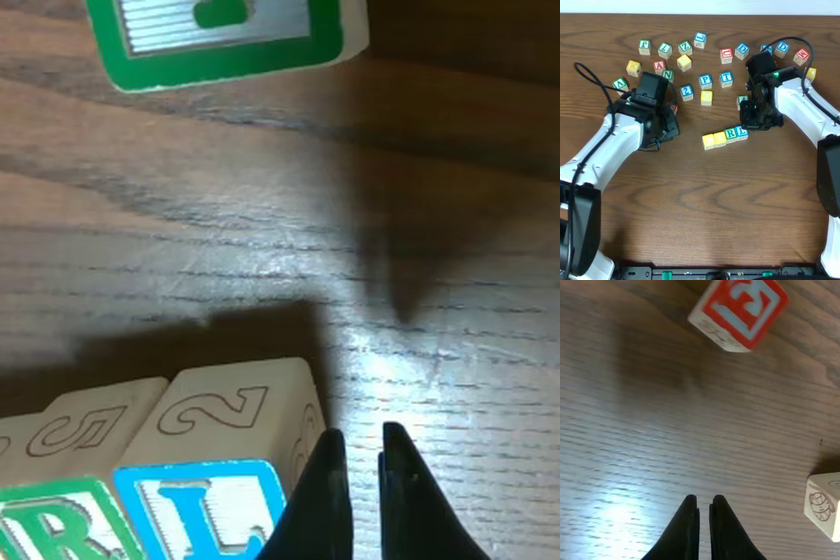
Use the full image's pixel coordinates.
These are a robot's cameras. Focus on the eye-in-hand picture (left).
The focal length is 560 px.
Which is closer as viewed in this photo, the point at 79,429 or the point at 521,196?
the point at 521,196

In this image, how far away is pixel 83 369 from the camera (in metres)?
0.13

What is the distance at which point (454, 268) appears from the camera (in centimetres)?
10.1

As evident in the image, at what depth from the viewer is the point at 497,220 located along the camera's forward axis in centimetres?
9.6

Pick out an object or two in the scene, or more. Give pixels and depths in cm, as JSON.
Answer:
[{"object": "blue-framed white wooden cube", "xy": [198, 515], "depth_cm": 9.7}, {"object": "separate green-bordered cube", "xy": [225, 12], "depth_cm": 6.4}, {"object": "green-framed wooden cube", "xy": [62, 538], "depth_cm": 10.8}]

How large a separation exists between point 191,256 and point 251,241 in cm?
1.3

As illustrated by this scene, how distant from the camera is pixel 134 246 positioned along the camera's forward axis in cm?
11.5

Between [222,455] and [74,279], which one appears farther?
[74,279]

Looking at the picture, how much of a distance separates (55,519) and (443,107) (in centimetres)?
10.0

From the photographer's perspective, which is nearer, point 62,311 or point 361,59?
point 361,59

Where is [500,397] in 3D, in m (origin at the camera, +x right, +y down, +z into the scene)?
(0.045, 0.024, 0.110)

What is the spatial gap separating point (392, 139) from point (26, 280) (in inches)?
3.25

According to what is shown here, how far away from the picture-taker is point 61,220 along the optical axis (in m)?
0.12

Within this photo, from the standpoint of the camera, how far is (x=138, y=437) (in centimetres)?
10.4

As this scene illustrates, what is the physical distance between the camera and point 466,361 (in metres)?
0.11

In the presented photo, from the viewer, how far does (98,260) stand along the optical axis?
11.9 centimetres

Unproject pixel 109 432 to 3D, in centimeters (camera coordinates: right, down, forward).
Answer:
(-3.2, 2.9, 11.1)
